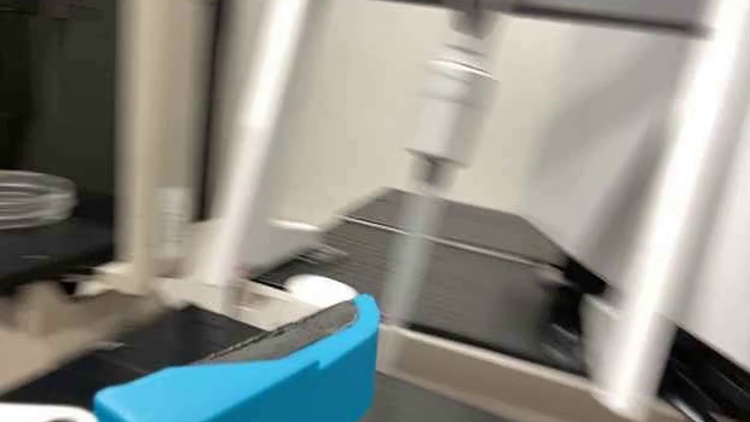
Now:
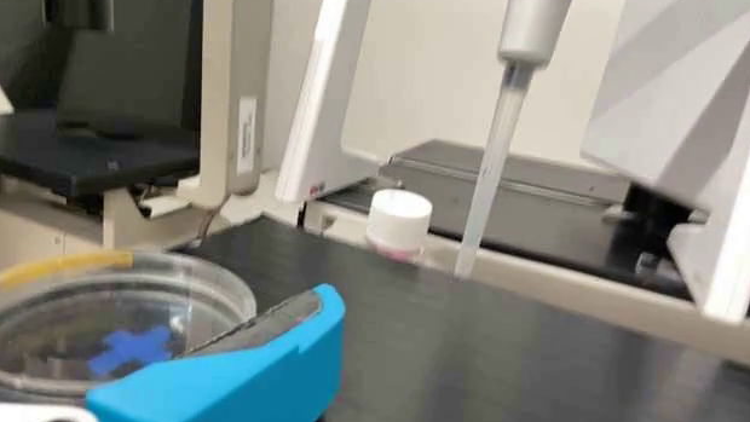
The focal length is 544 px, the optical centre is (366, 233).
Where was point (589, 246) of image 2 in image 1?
[511, 318]
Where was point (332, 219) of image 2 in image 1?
[261, 298]
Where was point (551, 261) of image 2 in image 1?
[473, 342]
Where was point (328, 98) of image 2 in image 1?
[255, 182]
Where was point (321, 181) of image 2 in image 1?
[251, 261]
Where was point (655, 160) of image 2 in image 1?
[574, 235]
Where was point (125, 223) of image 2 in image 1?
[46, 310]
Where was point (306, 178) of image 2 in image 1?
[234, 260]
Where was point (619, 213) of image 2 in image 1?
[549, 277]
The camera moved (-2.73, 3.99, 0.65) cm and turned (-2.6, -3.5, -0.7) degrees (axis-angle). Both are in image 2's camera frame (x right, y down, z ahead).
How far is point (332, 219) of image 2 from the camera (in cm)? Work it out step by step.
Match in image 1: (261, 298)
Lens distortion: small
Corrected for the turn = (261, 298) rotated by (2.6, 3.5, 0.7) degrees = (295, 271)
Shift in y = 271 − 219 = 52 px
Pixels from centre = 271 − 233 = 38 px
Depth = (focal length × move down − pixels from centre × move ahead) ÷ shift = (544 × 3.99 − 38 × 0.65) ÷ 52 = (2170.56 − 24.7) ÷ 52 = 2145.86 ÷ 52 = 41.3 cm
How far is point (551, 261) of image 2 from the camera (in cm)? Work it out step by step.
Match in image 1: (473, 342)
Lens distortion: small
Corrected for the turn = (473, 342) rotated by (2.6, 3.5, 0.7) degrees = (506, 319)
Shift in y = 319 − 261 = 58 px
Pixels from centre = 319 − 233 = 86 px
Depth = (focal length × move down − pixels from centre × move ahead) ÷ shift = (544 × 3.99 − 86 × 0.65) ÷ 58 = (2170.56 − 55.9) ÷ 58 = 2114.66 ÷ 58 = 36.5 cm
